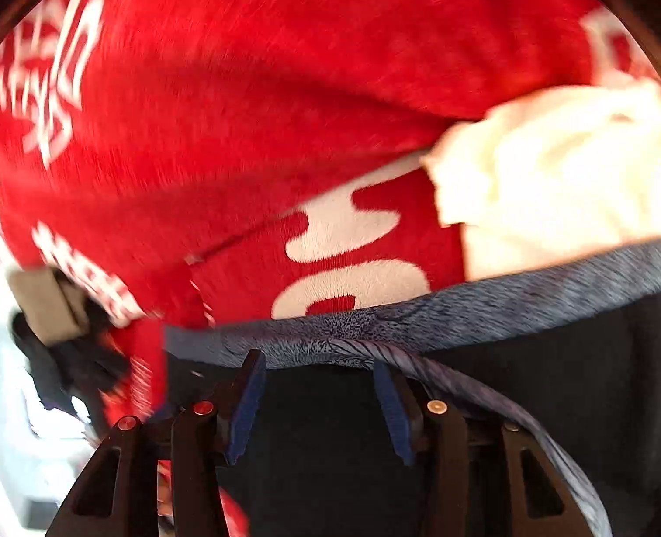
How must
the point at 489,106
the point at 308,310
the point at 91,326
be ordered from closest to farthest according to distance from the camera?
the point at 489,106
the point at 308,310
the point at 91,326

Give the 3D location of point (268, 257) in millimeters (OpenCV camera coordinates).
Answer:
(-56, -10, 238)

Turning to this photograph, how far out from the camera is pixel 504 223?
11.6 cm

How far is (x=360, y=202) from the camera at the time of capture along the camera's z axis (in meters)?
0.18

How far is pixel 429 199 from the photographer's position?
0.504 ft

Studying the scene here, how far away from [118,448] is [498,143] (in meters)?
0.20

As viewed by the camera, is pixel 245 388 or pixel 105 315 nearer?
pixel 245 388

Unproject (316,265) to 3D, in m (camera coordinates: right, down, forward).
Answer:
(-0.010, -0.002, 0.202)

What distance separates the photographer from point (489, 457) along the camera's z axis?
5.3 centimetres

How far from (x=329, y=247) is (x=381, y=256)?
4.3cm

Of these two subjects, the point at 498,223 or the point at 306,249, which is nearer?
the point at 498,223

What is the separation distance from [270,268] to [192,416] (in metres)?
0.18

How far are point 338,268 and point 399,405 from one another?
0.12 m

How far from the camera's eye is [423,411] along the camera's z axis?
0.224 ft

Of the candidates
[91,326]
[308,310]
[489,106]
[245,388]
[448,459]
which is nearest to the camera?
[448,459]

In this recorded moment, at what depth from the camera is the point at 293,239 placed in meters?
0.22

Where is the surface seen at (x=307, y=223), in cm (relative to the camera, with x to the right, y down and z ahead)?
(-1.8, -3.6, 21.2)

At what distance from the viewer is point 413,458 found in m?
0.06

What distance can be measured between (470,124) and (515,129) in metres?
0.03

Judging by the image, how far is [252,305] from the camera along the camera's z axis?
0.25 meters

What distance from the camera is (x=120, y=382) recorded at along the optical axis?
0.52m

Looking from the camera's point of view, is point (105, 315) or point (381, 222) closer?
point (381, 222)

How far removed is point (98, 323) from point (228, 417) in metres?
0.79
